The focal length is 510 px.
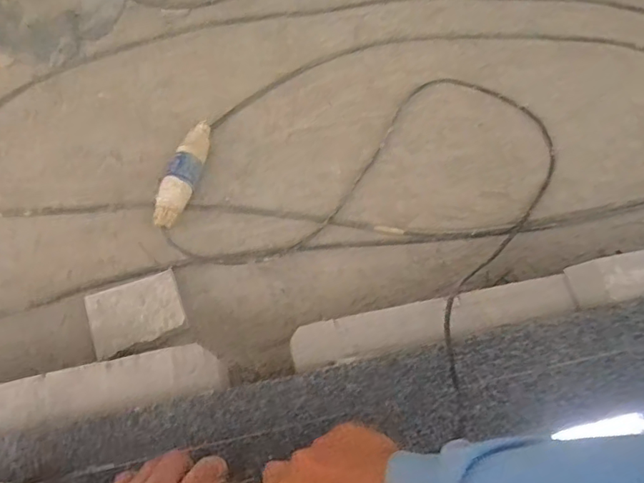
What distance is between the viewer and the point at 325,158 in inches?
34.00

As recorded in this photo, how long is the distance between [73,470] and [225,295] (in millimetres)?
316

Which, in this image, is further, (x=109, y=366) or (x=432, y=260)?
(x=432, y=260)

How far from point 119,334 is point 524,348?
0.53 meters

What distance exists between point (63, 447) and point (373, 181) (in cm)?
58.0

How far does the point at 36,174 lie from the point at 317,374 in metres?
0.60

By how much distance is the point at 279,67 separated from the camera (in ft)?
3.09

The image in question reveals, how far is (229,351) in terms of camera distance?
732 mm

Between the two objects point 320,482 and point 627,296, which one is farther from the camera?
point 627,296

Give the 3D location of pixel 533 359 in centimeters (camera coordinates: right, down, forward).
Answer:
(23.7, 13.2, 56.9)

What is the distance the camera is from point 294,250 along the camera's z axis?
31.70 inches

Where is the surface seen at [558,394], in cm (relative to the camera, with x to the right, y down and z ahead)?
(25.8, 16.7, 55.4)

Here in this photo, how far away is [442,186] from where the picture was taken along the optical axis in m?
0.86

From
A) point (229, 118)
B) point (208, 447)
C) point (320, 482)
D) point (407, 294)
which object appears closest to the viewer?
point (320, 482)

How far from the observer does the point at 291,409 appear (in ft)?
1.76

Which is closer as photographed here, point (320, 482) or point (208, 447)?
point (320, 482)

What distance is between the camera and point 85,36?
37.69 inches

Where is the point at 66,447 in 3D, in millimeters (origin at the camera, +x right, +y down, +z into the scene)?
(-257, 207, 511)

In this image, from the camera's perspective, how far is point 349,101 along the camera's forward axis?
0.93m

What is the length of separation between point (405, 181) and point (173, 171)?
380mm

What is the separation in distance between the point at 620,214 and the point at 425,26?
49.0 cm

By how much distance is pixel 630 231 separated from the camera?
0.84 metres

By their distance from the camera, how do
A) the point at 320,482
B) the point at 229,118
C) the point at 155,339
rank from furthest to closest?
1. the point at 229,118
2. the point at 155,339
3. the point at 320,482
